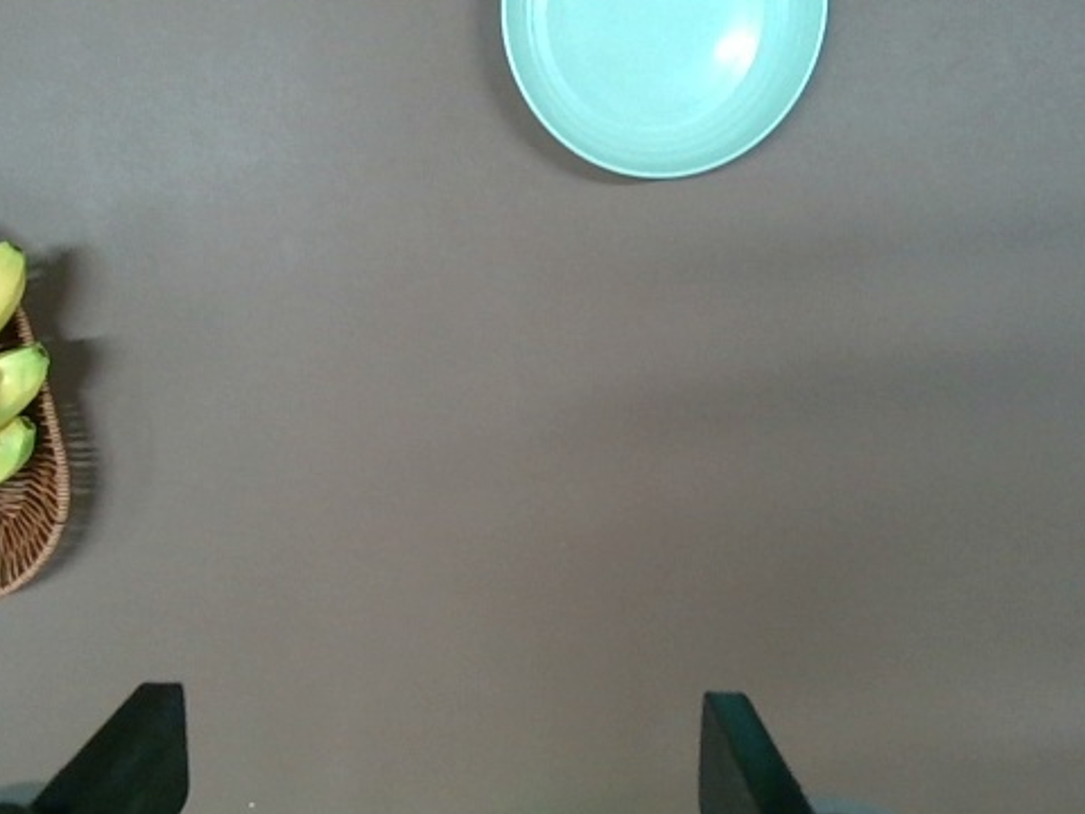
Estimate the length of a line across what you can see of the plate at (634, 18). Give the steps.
Physical span ≈ 19.8 cm
Opposite edges: (502, 18), (826, 18)
Apparent span = 826 − 502 = 324 px
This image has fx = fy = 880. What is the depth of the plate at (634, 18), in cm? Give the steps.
Depth = focal length × physical span ÷ apparent span = 880 × 19.8 ÷ 324 = 53.8 cm
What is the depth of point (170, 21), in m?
0.540
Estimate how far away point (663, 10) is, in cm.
54.6
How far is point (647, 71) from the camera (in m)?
0.554
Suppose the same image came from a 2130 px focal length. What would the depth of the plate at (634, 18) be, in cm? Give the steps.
Depth = focal length × physical span ÷ apparent span = 2130 × 19.8 ÷ 324 = 130.2 cm
